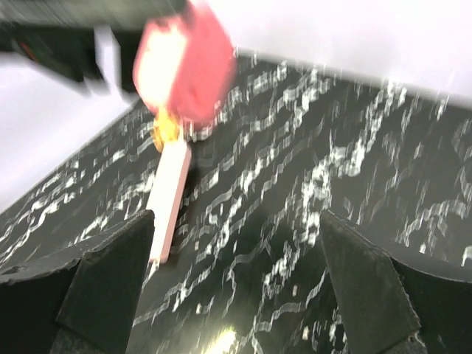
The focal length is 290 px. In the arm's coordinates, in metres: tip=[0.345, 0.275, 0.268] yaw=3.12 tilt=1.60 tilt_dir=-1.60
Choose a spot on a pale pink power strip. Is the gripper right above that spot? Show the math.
Pale pink power strip: at (164, 199)
Going straight down, the gripper lands at: (287, 338)
Gap right in the image ≈ -0.164 m
Gap up in the image ≈ 0.194 m
Image right, in the arm's axes = (cos(yaw), sin(yaw)) = (cos(3.12), sin(3.12)) = (-1.000, 0.022)
Image up, in the arm's axes = (-sin(yaw), cos(yaw)) = (-0.022, -1.000)
Move = gap right * image right + gap up * image up = -0.164 * (-1.000, 0.022) + 0.194 * (-0.022, -1.000) = (0.160, -0.198) m
New position = tip + move = (0.345, 0.275) + (0.160, -0.198) = (0.505, 0.077) m
Length of the move = sqrt(0.160^2 + (-0.198)^2) = 0.255 m
Lined up (within 0.02 m)? 0.255 >= 0.02, so no
